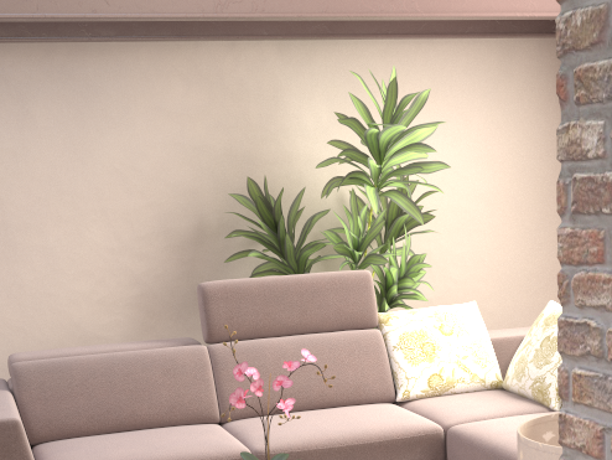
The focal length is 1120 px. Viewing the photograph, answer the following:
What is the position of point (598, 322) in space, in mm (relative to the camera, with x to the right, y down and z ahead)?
(451, 141, 1719)

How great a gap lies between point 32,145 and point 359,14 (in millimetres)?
1644

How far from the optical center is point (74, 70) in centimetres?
556

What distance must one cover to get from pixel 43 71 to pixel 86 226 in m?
0.72

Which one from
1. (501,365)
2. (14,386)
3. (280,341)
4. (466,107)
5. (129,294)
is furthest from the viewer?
(466,107)

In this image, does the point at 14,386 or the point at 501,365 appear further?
the point at 501,365

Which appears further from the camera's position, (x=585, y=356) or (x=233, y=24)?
(x=233, y=24)

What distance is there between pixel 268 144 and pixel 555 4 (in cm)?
152

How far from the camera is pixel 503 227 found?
6231 mm

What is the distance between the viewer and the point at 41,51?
18.1 feet

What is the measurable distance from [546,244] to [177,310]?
82.7 inches

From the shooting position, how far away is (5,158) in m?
5.47

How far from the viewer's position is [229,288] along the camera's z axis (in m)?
4.86

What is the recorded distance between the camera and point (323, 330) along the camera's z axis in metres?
4.95

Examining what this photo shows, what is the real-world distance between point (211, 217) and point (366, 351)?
126cm

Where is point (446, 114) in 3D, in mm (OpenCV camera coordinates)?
(743, -588, 6118)

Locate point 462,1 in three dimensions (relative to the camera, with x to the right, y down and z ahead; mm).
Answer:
(713, -1005, 5360)

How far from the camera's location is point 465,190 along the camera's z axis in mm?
6160

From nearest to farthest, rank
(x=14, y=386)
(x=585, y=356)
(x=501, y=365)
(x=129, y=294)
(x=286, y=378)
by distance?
(x=585, y=356) → (x=286, y=378) → (x=14, y=386) → (x=501, y=365) → (x=129, y=294)

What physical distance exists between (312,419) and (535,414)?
0.90m

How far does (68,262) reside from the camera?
556 centimetres

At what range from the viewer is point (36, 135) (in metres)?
5.51

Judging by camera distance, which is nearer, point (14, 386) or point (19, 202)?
point (14, 386)
